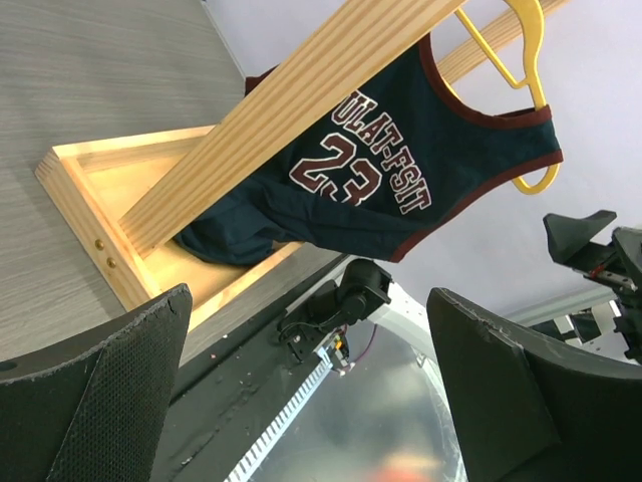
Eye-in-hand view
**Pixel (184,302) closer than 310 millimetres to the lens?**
Yep

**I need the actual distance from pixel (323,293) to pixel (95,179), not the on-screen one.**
369 millimetres

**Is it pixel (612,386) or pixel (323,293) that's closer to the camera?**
Pixel (612,386)

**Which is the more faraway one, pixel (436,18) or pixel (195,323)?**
Pixel (195,323)

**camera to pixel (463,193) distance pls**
448 millimetres

